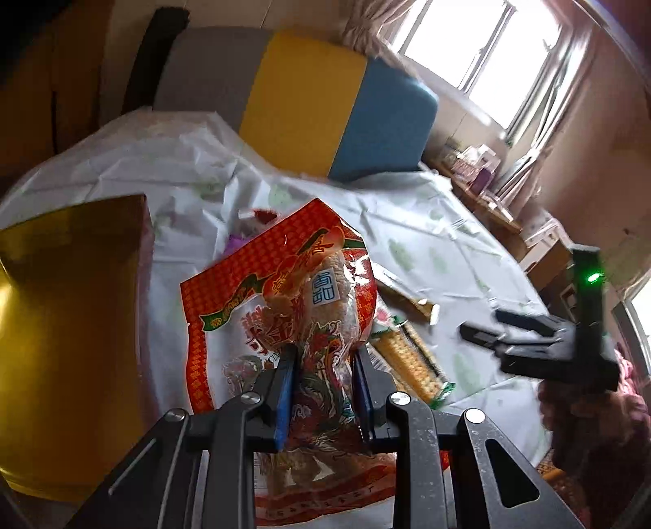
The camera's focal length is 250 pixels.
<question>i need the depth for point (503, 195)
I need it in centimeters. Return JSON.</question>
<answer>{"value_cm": 122.0}</answer>
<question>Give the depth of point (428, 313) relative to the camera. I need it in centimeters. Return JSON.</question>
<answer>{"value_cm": 31.7}</answer>
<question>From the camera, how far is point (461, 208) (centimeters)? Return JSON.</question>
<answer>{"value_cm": 79.5}</answer>
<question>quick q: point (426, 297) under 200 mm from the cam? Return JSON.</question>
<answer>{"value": false}</answer>
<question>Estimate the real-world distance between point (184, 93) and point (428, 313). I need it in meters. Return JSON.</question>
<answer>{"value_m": 0.994}</answer>
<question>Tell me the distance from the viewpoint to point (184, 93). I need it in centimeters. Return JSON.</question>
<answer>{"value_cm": 59.3}</answer>
